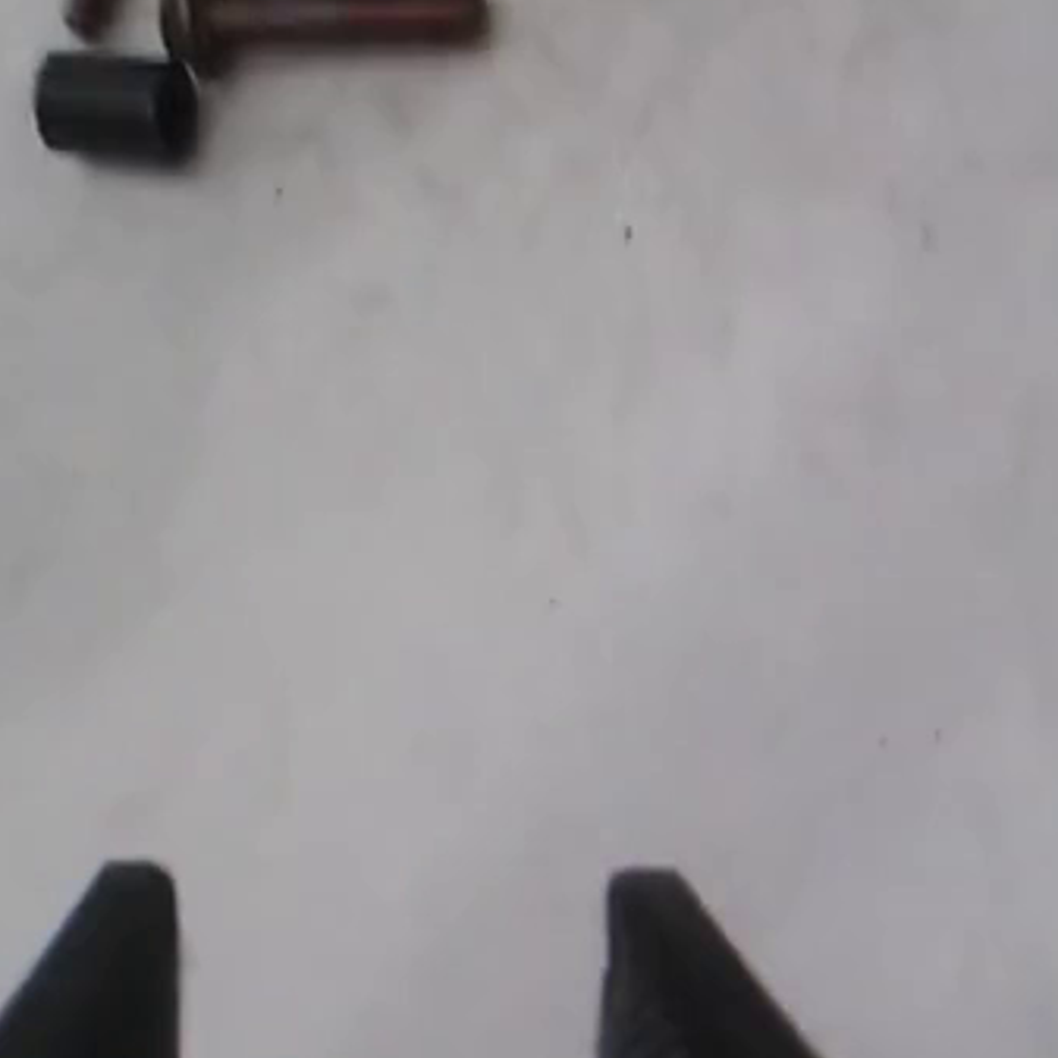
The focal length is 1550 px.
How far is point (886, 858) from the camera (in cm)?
22.2
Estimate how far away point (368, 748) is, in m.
0.254
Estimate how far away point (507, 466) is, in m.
0.249
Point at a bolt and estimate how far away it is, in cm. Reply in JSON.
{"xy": [215, 20], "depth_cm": 26.8}
